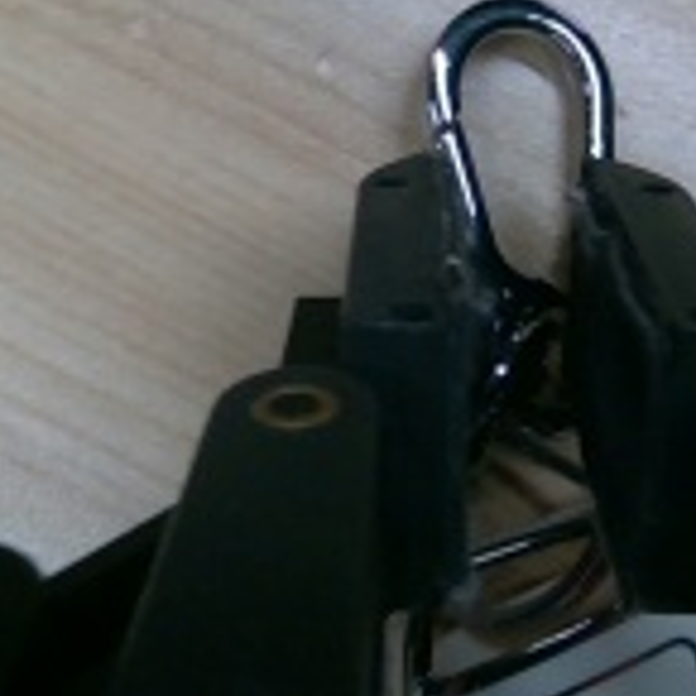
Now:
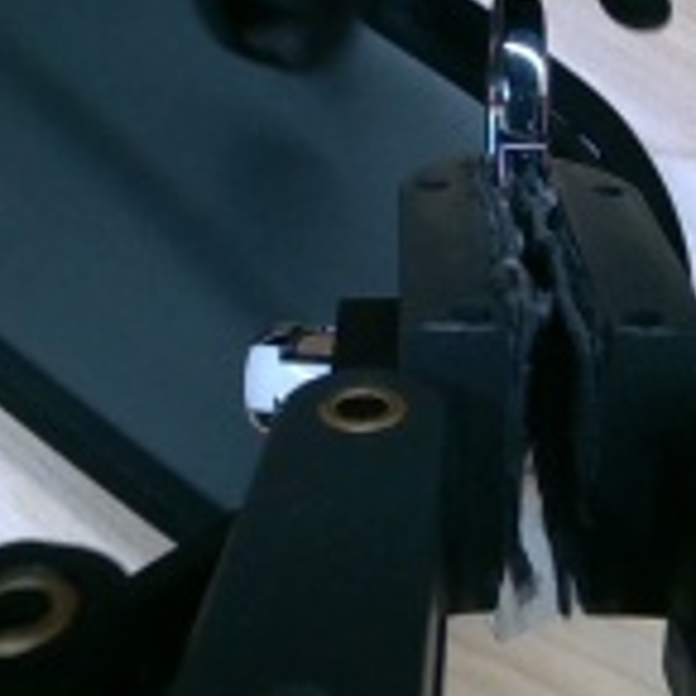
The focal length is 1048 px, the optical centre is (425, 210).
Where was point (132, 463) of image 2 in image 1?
out of view
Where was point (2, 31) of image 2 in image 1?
out of view
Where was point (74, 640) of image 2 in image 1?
on the gripper
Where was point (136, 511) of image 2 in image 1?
out of view
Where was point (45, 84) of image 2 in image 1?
out of view
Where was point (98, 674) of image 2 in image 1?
on the gripper
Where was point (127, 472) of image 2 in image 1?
out of view
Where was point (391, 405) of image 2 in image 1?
on the gripper
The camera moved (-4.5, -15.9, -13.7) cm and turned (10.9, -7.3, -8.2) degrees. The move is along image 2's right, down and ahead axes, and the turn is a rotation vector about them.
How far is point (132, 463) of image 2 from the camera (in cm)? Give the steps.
Match in image 1: out of view, so can't triangulate
Estimated depth ≈ 27.3 cm
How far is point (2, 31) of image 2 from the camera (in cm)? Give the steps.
Match in image 1: out of view, so can't triangulate
Estimated depth ≈ 30.4 cm
